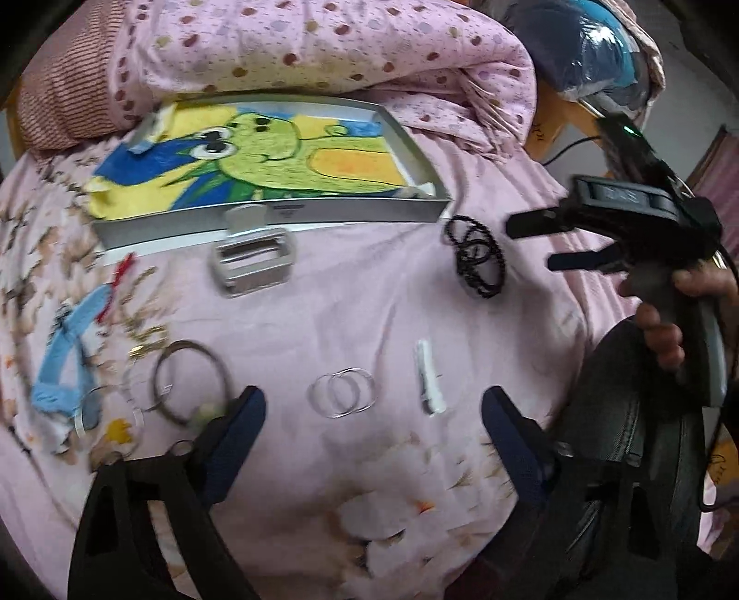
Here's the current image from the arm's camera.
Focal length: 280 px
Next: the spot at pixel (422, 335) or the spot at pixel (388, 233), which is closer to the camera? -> The spot at pixel (422, 335).
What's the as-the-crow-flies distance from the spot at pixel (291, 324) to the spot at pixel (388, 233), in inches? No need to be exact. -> 5 inches.
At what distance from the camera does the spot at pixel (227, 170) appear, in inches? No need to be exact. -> 10 inches.
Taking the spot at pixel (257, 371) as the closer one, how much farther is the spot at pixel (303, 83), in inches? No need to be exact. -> 5 inches.
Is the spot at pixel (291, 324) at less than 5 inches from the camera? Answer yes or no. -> No.
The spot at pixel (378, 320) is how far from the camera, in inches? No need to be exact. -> 8 inches.
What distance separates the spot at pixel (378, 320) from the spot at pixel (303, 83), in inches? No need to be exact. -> 14 inches.
